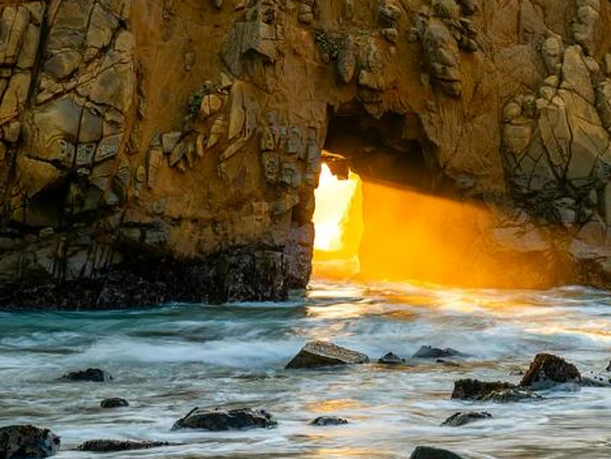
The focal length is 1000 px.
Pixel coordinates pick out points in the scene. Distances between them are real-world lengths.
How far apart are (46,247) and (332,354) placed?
25.3ft

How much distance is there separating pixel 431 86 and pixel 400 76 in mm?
897

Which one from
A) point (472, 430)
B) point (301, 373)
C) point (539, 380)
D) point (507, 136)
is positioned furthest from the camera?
point (507, 136)

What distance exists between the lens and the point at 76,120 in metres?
17.7

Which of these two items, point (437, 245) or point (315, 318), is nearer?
point (315, 318)

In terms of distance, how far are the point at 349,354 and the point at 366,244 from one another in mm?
17772

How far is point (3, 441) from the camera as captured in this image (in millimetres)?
6544

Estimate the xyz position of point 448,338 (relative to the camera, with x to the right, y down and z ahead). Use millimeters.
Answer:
(2157, 1638, 14979)

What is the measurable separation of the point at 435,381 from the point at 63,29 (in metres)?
10.5

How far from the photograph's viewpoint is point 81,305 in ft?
60.8

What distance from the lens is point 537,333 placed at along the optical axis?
598 inches

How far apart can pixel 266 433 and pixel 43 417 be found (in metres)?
2.13

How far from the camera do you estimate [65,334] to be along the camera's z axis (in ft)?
50.1

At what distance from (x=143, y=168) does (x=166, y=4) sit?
3634mm

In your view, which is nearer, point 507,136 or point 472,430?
point 472,430

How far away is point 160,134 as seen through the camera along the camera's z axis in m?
19.0

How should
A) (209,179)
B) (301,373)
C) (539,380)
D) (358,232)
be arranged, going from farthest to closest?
(358,232)
(209,179)
(301,373)
(539,380)

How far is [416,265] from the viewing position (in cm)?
2706

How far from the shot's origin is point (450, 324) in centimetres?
1670

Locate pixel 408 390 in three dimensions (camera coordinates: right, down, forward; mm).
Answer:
(1040, 1626, 10068)

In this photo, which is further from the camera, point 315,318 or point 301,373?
point 315,318

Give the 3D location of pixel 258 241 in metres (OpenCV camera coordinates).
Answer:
(-0.93, 0.25, 19.98)

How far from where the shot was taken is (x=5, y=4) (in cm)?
1791
